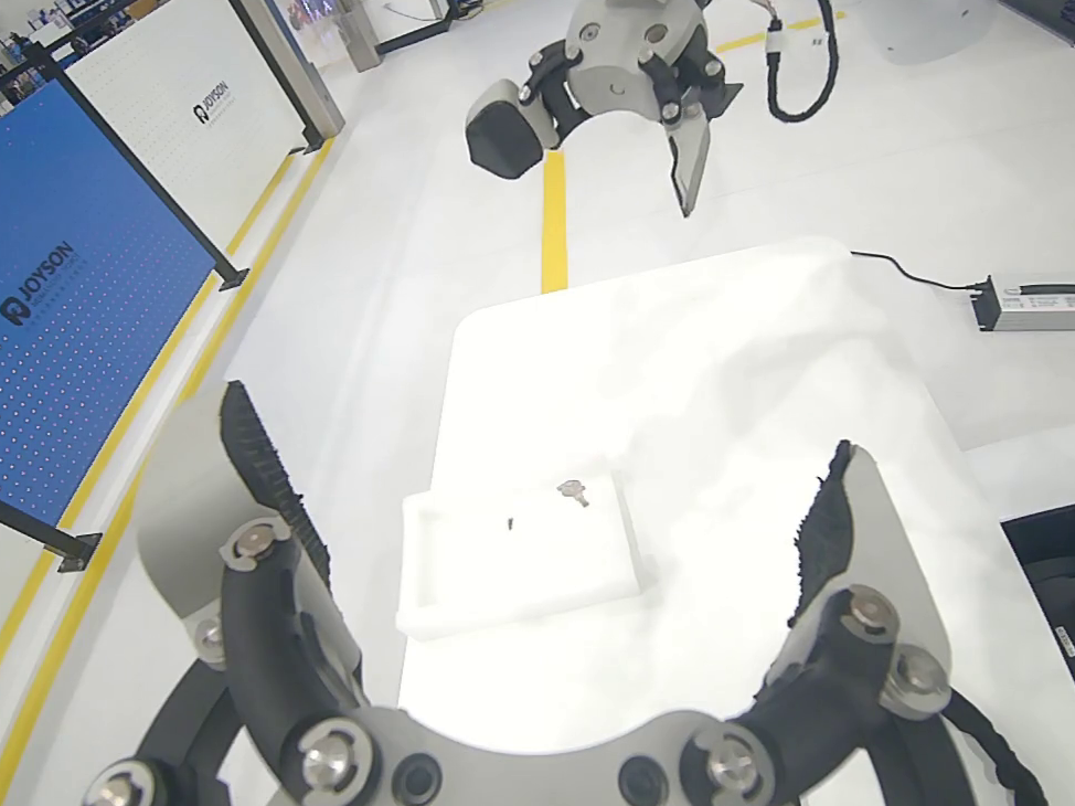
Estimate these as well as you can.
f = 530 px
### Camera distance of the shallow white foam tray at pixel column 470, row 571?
58.9 centimeters

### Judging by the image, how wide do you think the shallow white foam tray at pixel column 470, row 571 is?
14.4 centimeters

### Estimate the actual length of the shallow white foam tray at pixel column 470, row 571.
25.2 centimeters

